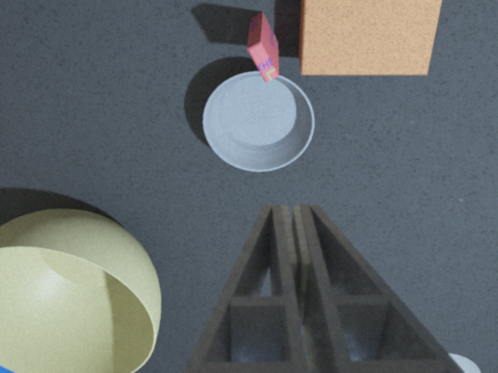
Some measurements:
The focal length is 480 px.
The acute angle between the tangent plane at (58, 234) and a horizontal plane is 86°.
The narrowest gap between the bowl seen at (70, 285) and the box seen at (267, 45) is 14.4 cm.
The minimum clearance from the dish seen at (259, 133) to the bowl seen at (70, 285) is 8.5 cm.
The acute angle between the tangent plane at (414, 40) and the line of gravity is 90°.
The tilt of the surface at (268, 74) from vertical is 90°.
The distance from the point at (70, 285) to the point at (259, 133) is 21.0 cm.
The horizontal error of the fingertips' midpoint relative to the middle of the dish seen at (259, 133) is 6.8 cm.
